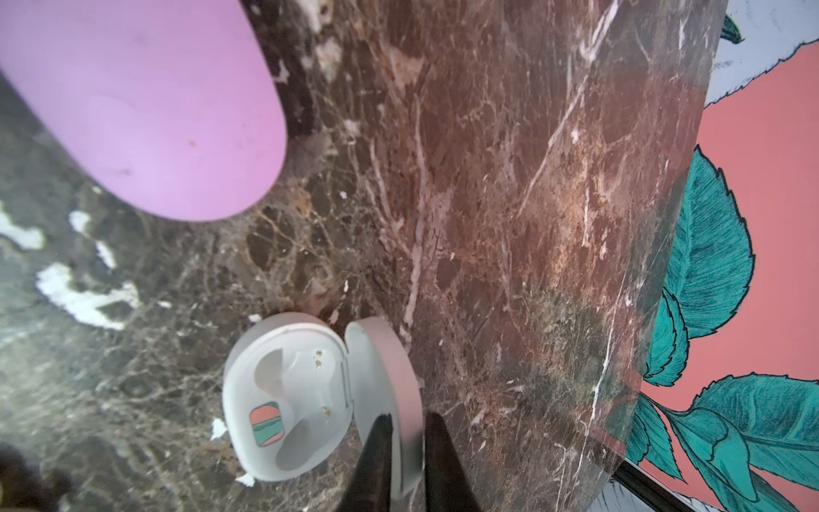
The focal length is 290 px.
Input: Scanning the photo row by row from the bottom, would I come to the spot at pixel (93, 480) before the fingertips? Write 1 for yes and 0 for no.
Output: 1
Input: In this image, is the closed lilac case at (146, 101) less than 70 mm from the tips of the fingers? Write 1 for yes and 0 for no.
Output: 0
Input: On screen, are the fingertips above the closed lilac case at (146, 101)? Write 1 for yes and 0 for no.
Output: 0
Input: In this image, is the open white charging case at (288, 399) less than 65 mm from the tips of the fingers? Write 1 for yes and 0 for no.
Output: 1
